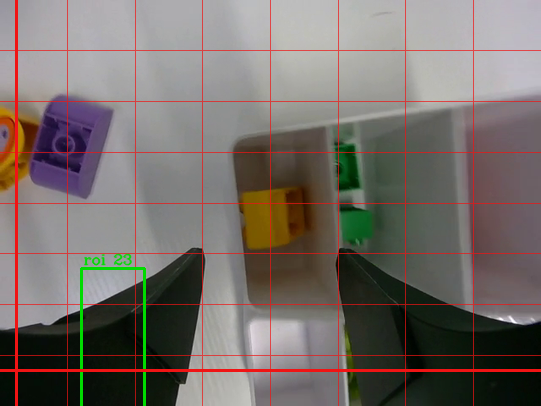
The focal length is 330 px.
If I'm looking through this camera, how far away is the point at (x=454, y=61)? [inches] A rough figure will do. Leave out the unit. 10
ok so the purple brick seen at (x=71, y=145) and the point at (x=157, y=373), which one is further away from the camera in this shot purple brick seen at (x=71, y=145)
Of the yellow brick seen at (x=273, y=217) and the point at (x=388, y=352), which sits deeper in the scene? yellow brick seen at (x=273, y=217)
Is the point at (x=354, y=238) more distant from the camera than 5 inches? Yep.
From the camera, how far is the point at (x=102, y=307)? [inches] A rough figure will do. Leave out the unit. 3
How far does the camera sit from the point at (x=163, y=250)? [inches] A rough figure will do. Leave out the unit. 9
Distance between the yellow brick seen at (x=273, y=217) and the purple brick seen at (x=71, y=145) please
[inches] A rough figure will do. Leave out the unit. 5
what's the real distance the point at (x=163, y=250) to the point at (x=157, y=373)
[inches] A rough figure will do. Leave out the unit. 6
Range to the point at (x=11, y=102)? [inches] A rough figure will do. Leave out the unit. 9
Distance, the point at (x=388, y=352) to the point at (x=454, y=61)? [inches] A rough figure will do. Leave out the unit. 10
